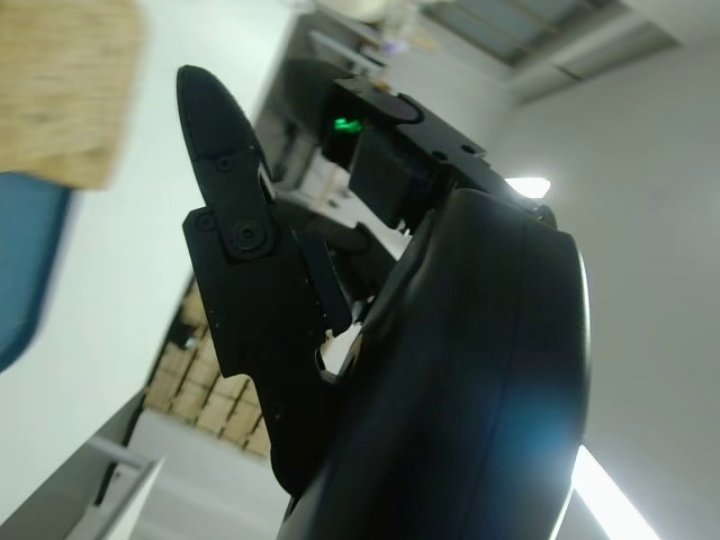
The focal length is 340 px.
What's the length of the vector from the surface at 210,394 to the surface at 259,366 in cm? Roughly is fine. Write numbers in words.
Three hundred forty-four centimetres.
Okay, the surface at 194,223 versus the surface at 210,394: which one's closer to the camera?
The surface at 194,223.
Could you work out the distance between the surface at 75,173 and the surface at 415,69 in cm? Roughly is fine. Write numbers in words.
Four hundred fifty-nine centimetres.
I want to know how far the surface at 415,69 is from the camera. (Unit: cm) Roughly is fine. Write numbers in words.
Four hundred seven centimetres.
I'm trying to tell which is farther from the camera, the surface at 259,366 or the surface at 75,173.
The surface at 75,173.
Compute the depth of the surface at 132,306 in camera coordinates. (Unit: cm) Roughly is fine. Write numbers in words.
Forty-five centimetres.
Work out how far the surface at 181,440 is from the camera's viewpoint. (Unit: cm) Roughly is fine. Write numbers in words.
Three hundred ten centimetres.
